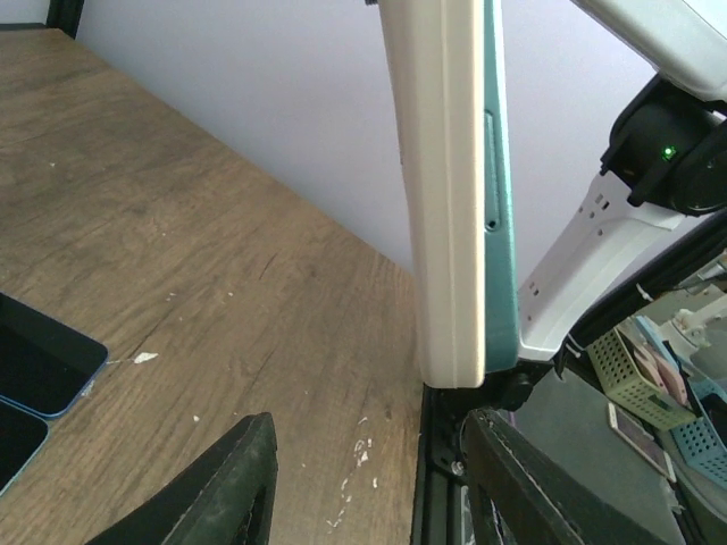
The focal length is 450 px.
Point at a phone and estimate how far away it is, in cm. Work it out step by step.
Position in the image: (627, 428)
Endpoints: (607, 410), (673, 470)
Size in the image = √((673 − 607)² + (470 − 410)²) = 89 px
True size ≈ 16.3 cm
Depth = focal length × true size ÷ size in the image = 450 × 16.3 ÷ 89 = 82.4 cm
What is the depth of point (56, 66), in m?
0.588
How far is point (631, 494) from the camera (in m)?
0.683
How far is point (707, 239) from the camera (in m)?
0.555
